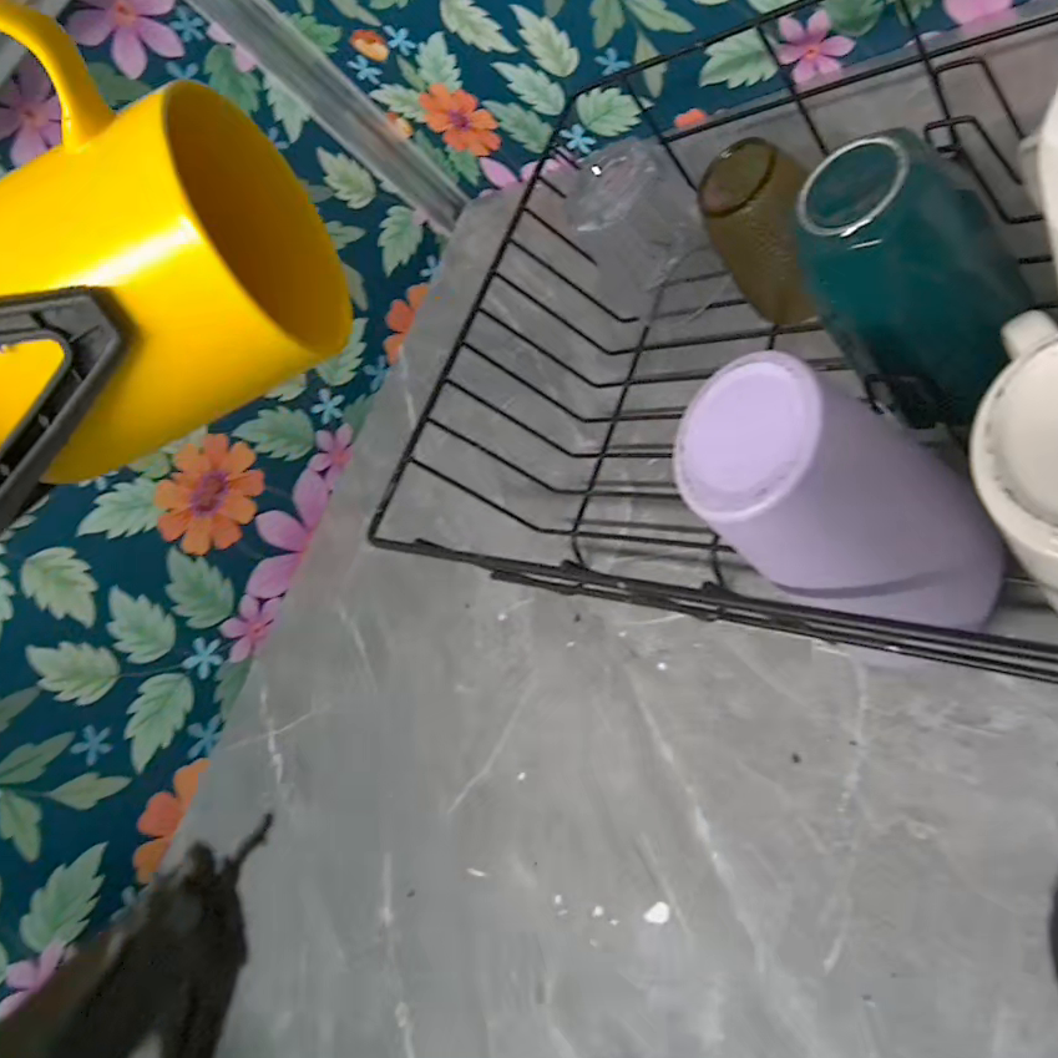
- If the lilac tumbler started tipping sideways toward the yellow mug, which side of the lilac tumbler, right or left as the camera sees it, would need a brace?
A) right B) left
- B
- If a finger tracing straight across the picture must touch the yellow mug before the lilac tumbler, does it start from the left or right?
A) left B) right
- A
